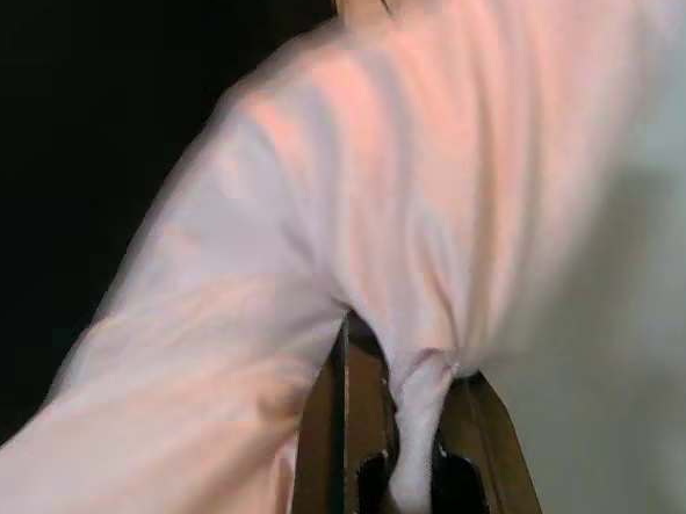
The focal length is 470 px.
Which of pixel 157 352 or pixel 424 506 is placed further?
pixel 157 352

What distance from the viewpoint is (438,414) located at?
7.1cm

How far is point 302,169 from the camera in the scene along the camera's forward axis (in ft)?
0.35

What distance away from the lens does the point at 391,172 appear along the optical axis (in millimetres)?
95

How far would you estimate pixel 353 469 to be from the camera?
6.4 centimetres

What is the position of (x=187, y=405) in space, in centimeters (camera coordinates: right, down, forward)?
(-3.2, 3.0, 9.7)

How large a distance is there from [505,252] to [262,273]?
2.20 inches

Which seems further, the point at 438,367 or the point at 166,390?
the point at 166,390

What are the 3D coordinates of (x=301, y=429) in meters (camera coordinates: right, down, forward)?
(-0.006, 0.026, 0.071)

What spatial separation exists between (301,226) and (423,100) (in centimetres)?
3.9

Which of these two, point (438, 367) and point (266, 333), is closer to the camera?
point (438, 367)

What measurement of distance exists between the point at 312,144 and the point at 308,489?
0.07 metres

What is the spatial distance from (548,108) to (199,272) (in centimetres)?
9.3

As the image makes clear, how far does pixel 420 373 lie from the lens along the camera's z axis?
0.07 m

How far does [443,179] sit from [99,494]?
0.290ft

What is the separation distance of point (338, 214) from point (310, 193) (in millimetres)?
11

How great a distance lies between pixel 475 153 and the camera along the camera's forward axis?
94mm

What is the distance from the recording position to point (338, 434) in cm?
6.9

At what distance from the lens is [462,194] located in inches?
3.44

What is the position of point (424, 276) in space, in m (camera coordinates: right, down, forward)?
(0.014, 0.003, 0.081)

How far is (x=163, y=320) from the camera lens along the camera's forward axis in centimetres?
11.7
